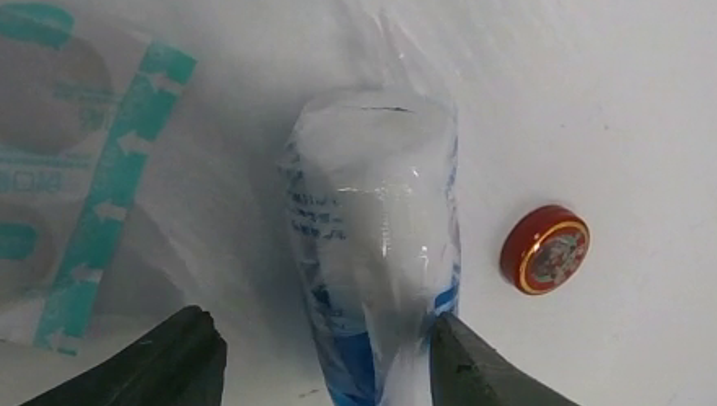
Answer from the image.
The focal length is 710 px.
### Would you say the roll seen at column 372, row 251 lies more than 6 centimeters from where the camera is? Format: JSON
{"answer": true}

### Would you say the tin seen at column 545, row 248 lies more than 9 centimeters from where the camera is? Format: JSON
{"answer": true}

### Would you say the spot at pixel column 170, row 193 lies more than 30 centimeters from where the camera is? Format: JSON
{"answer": false}

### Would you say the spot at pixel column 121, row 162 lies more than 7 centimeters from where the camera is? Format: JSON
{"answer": true}

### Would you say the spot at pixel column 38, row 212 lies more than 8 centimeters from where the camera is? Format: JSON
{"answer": true}

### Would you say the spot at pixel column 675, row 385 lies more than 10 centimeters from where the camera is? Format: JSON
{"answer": true}

